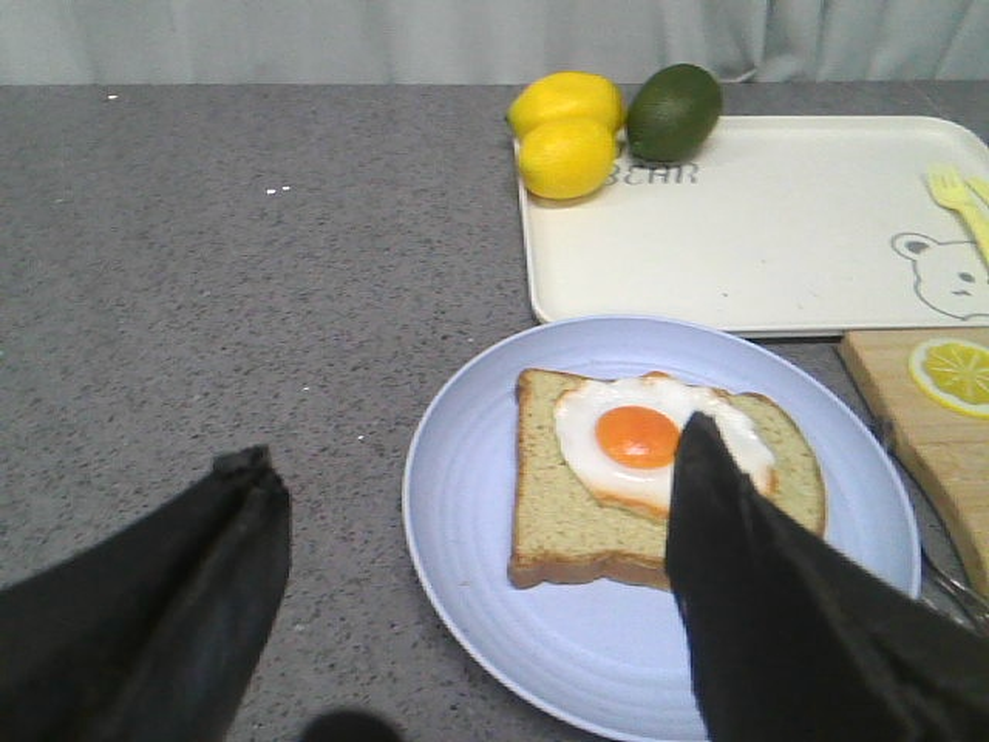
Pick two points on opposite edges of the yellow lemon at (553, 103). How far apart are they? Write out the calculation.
Actual size ≈ 8.4 cm
Opposite edges: (511, 107), (622, 99)
Size in the image = √((622 - 511)² + (107 - 99)²) = 111 px
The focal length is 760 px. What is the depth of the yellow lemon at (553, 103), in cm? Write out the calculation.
Distance = focal length · actual size / size in the image = 760 · 8.4 / 111 = 57.5 cm
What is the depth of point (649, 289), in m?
0.487
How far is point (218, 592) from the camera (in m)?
0.084
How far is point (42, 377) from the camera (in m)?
0.427
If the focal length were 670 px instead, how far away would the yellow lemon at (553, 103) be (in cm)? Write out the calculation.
Distance = focal length · actual size / size in the image = 670 · 8.4 / 111 = 50.7 cm
